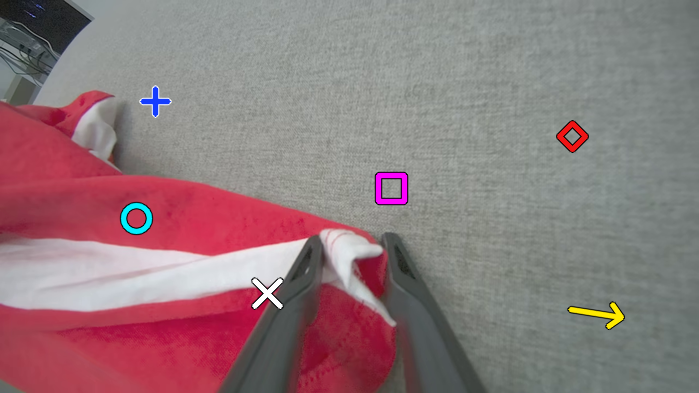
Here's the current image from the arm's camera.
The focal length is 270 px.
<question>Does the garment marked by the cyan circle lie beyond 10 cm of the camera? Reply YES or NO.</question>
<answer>YES.</answer>
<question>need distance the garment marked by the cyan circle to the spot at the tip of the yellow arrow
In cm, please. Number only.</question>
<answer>19.6</answer>
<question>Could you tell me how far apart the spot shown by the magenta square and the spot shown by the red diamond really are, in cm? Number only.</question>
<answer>5.9</answer>
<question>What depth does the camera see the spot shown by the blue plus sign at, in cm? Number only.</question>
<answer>19.2</answer>
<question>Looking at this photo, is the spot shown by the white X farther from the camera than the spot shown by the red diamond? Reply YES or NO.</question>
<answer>YES.</answer>
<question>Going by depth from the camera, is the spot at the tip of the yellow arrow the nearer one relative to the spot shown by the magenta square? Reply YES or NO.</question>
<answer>YES.</answer>
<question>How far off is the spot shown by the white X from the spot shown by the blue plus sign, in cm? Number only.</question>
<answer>17.6</answer>
